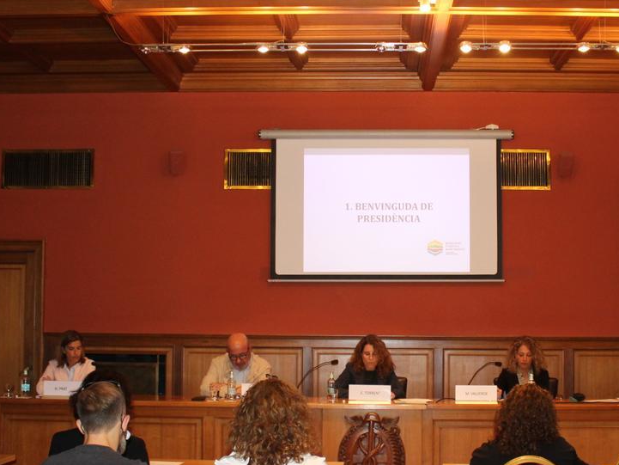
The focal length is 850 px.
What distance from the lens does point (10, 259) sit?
8209mm

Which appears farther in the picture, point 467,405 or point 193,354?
point 193,354

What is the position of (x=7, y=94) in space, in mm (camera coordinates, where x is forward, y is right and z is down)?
(8310, -2816, -1291)

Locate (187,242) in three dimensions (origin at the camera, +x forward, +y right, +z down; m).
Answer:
(7.99, -1.11, 0.10)

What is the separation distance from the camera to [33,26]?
7.15 metres

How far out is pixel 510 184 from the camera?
25.3ft

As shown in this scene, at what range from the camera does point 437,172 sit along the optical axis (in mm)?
7651

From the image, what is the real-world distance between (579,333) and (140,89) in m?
4.61

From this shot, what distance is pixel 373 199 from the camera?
7685 mm

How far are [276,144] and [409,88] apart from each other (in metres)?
1.33

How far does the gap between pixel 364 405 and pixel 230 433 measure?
292cm

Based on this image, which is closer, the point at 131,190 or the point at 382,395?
the point at 382,395

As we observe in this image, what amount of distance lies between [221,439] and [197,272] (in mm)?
2216

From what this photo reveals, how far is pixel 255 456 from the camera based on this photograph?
9.33 feet

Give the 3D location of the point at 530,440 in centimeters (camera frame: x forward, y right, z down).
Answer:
(369, 97, 92)

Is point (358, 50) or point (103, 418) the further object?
point (358, 50)

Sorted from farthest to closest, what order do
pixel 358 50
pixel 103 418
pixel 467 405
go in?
pixel 358 50 > pixel 467 405 > pixel 103 418

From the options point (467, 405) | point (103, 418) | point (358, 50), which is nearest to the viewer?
point (103, 418)

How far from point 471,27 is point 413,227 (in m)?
1.85

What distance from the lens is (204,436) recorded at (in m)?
6.08

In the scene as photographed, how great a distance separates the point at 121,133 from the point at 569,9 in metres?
4.28

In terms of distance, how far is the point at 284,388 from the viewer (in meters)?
3.02

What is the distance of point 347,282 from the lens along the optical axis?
305 inches
